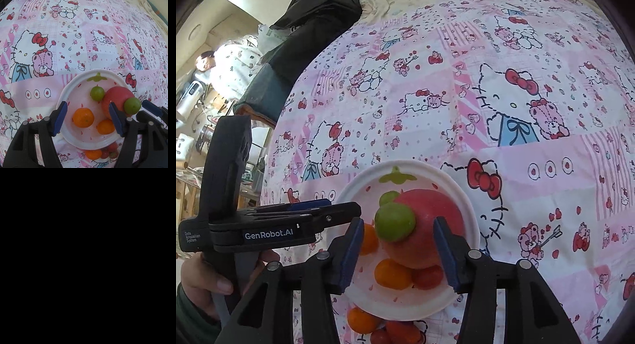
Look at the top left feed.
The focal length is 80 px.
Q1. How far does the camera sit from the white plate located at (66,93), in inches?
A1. It's roughly 5.8 in from the lens.

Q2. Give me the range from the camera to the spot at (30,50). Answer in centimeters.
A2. The camera is 13.3 cm from the spot at (30,50).

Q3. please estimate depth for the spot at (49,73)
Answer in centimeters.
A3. It's 14.1 cm away.

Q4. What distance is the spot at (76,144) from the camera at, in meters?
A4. Roughly 0.137 m from the viewpoint.

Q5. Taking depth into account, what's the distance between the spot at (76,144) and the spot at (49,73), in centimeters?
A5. Somewhere around 16.0 cm.

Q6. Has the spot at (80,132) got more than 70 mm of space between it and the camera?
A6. Yes.

